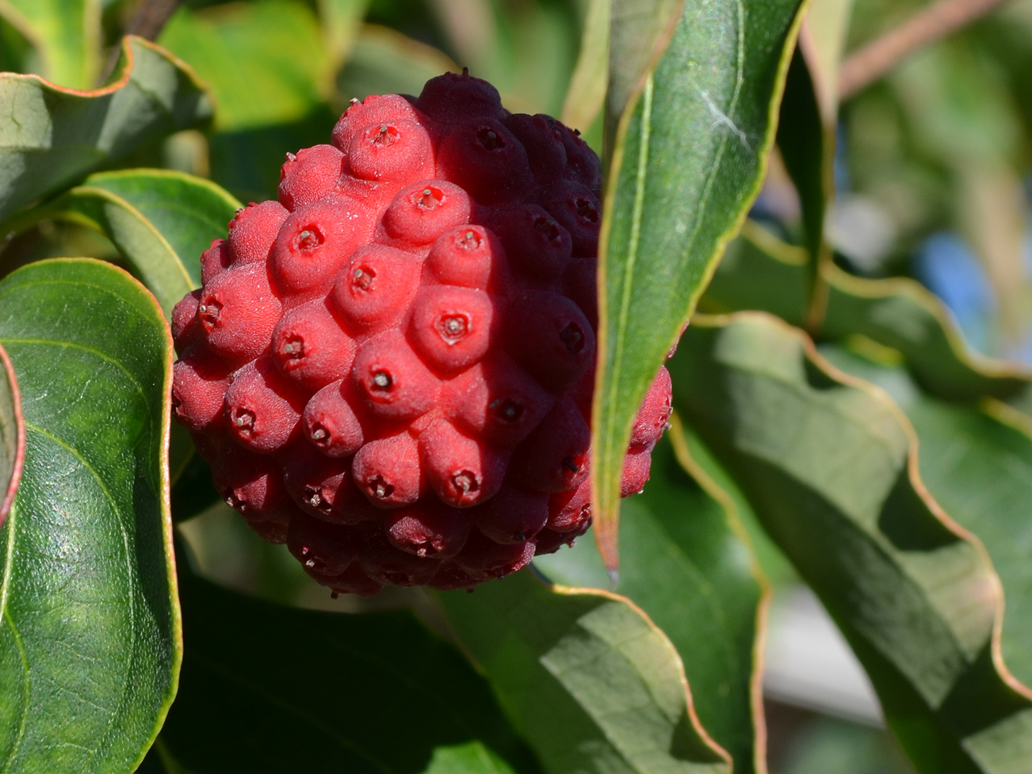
### What's the minimum gripper opening that fits around the ripe red aggregate fruit at 410,348? Tell me briefly.
That'd be about 2.4 cm.

### If I'm looking through this camera, how far away is the ripe red aggregate fruit at 410,348? Tell me briefly.
Estimated at 10.7 cm.

